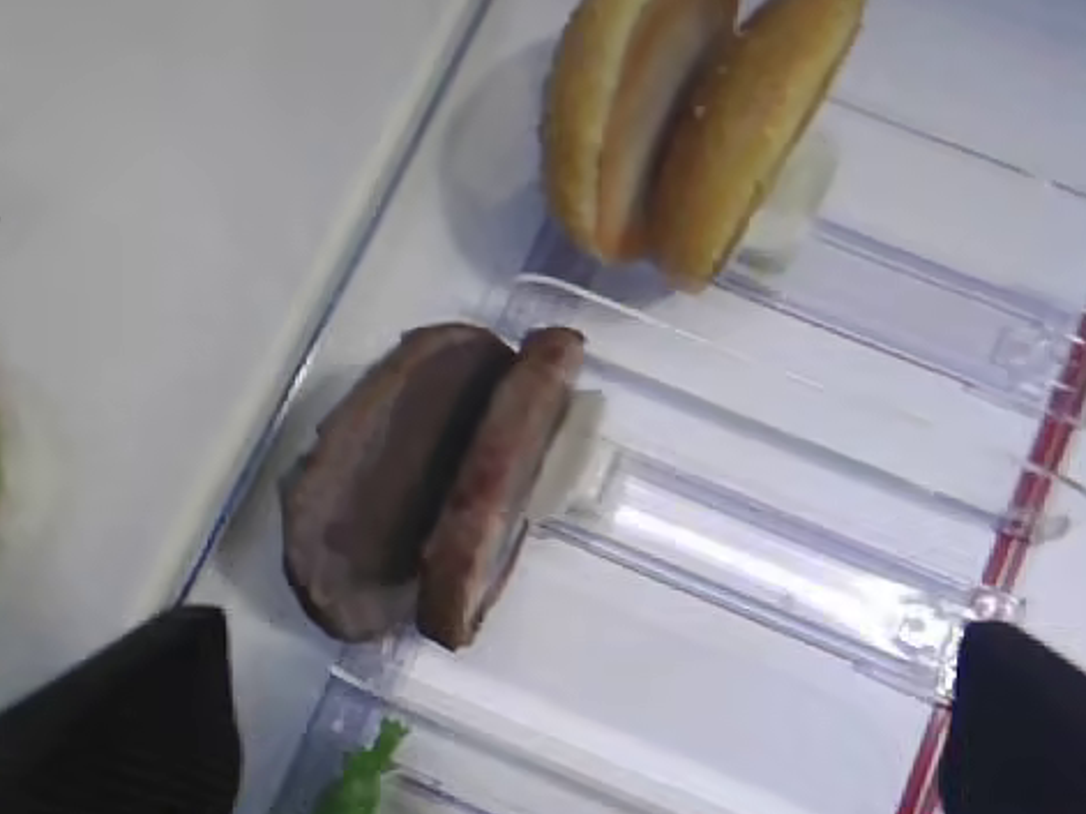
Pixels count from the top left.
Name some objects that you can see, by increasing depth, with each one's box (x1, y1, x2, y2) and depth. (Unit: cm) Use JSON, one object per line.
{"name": "brown meat patty", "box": [417, 327, 583, 650], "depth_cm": 26.2}
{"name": "brown meat patty", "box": [281, 323, 516, 641], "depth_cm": 27.3}

